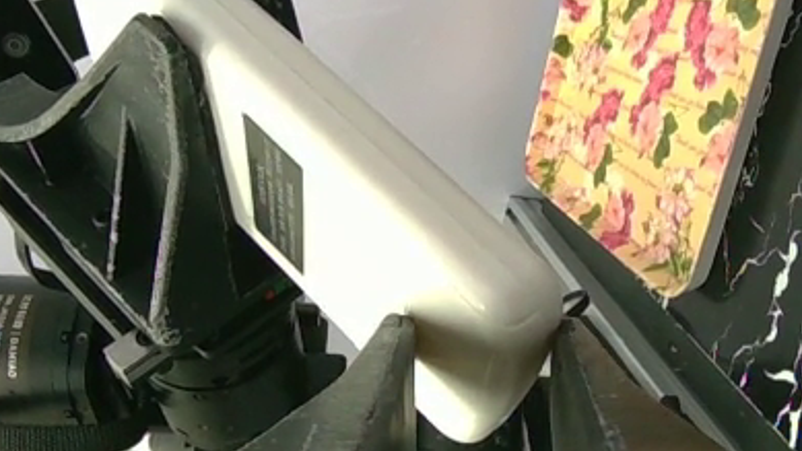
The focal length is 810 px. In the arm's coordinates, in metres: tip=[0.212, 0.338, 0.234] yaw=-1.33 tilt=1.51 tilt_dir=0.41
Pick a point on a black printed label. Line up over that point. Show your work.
Black printed label: pixel (275, 174)
Where the gripper would land: right of the picture
Error right in the picture ~ -0.001 m
Error up in the picture ~ 0.028 m
Picture right, in the arm's axes = (cos(yaw), sin(yaw)) = (cos(-1.33), sin(-1.33)) = (0.238, -0.971)
Picture up, in the arm's axes = (-sin(yaw), cos(yaw)) = (0.971, 0.238)
Move = error right * picture right + error up * picture up = -0.001 * (0.238, -0.971) + 0.028 * (0.971, 0.238) = (0.027, 0.008) m
New position = tip + move = (0.212, 0.338) + (0.027, 0.008) = (0.239, 0.346) m
Length of the move = sqrt(0.027**2 + 0.008**2) = 0.028 m
Lined up to begin with (within 0.02 m)? 0.028 >= 0.02, so no
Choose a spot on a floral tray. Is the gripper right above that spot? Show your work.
Floral tray: pixel (673, 13)
Where the gripper would land: right of the picture
Error right in the picture ~ -0.192 m
Error up in the picture ~ 0.328 m
Picture right, in the arm's axes = (cos(yaw), sin(yaw)) = (cos(-1.33), sin(-1.33)) = (0.238, -0.971)
Picture up, in the arm's axes = (-sin(yaw), cos(yaw)) = (0.971, 0.238)
Move = error right * picture right + error up * picture up = -0.192 * (0.238, -0.971) + 0.328 * (0.971, 0.238) = (0.273, 0.264) m
New position = tip + move = (0.212, 0.338) + (0.273, 0.264) = (0.485, 0.602) m
Length of the move = sqrt(0.273**2 + 0.264**2) = 0.380 m
Lined up (within 0.02 m)? 0.380 >= 0.02, so no
